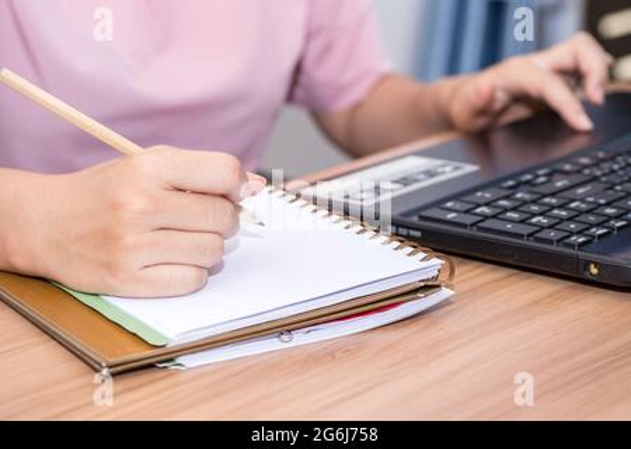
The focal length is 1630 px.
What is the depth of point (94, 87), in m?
1.045
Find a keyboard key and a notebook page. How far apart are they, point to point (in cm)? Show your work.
Keyboard key: pixel (450, 218), depth ≈ 86.8 cm
Notebook page: pixel (274, 268), depth ≈ 79.9 cm
Difference in the image plane ≈ 9.6 cm
Depth difference = 86.8 − 79.9 = 6.9 cm
Total distance = √(difference in the image plane² + depth difference²) = √(9.6² + 6.9²) = 11.8 cm
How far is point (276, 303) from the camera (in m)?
0.757
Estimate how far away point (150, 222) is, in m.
0.770
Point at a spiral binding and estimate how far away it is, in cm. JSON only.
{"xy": [376, 233], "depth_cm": 83.9}
